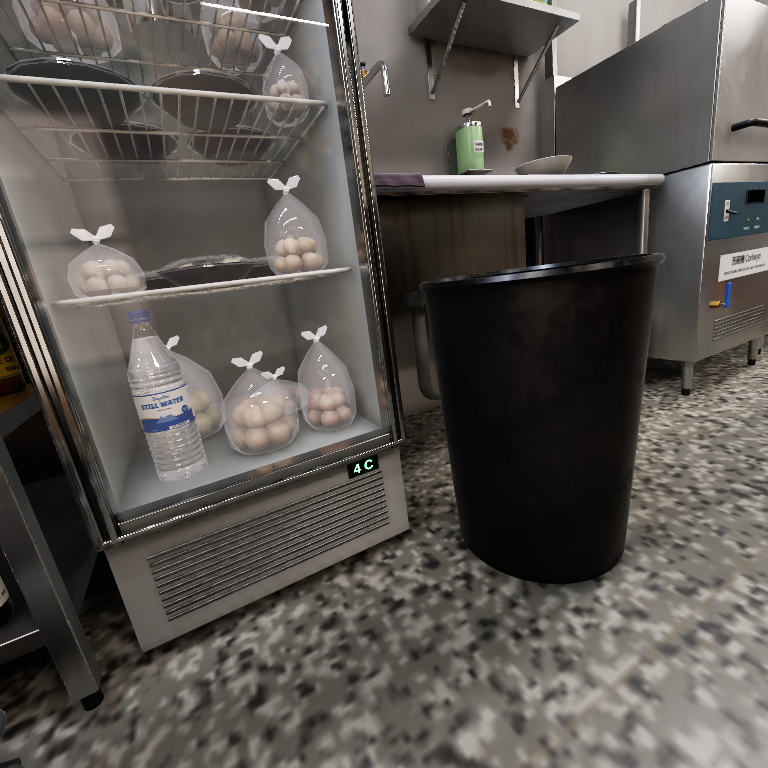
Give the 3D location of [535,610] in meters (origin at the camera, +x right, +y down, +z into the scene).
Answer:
(0.261, 0.390, 0.664)

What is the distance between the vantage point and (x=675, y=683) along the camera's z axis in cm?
52.7

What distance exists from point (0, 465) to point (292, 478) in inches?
15.06

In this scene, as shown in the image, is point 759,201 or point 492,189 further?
point 759,201

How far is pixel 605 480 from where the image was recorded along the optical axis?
651mm

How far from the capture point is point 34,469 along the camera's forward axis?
1093 millimetres

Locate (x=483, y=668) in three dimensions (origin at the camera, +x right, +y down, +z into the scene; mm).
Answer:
(150, 428, 580)

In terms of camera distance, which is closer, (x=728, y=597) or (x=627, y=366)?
(x=627, y=366)

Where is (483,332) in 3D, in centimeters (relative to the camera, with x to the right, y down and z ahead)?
(15.7, -8.1, 60.8)

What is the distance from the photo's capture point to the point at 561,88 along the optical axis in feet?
5.222

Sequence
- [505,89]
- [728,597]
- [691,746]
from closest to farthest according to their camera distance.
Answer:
[691,746]
[728,597]
[505,89]

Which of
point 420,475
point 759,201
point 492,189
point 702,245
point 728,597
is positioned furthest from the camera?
point 759,201

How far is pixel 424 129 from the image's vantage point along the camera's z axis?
57.79 inches

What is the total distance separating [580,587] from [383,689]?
387 mm

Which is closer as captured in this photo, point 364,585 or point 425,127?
point 364,585

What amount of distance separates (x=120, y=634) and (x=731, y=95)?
2161 millimetres

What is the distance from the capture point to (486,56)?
1.537m

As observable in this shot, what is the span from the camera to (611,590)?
26.90 inches

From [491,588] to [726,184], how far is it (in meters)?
1.513

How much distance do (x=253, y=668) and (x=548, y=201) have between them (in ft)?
4.955

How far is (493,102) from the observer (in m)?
1.590

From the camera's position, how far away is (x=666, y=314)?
1447mm

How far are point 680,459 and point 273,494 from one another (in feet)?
3.524
